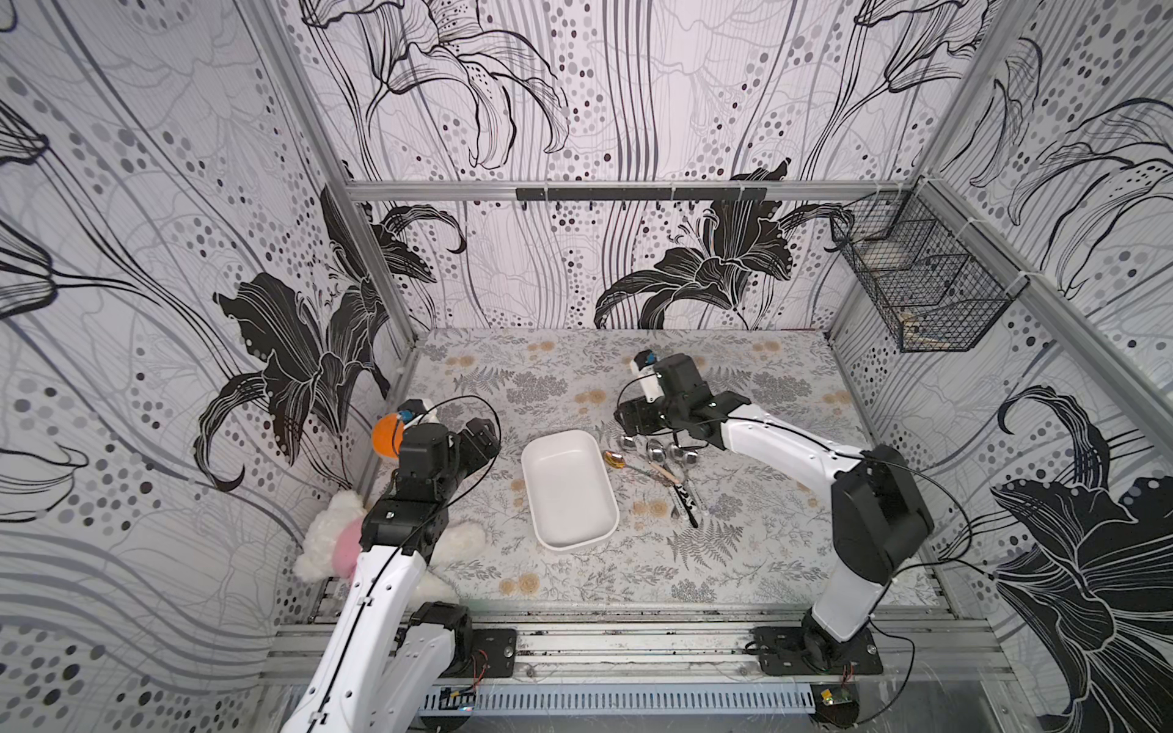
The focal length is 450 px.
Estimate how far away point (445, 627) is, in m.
0.642
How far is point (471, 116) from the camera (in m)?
0.841
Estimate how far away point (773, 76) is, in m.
0.801
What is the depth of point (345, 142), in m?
0.871
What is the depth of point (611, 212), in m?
1.007
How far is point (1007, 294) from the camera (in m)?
0.705
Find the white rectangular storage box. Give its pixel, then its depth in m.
(571, 490), 0.940 m
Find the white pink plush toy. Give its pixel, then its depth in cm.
(336, 537), 77.8 cm
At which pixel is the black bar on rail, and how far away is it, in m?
(523, 194), 0.924 m
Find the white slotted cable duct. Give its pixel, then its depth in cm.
(720, 696), 71.6 cm
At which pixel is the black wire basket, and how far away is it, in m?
(924, 266), 0.911 m
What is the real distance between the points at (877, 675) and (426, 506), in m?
0.760
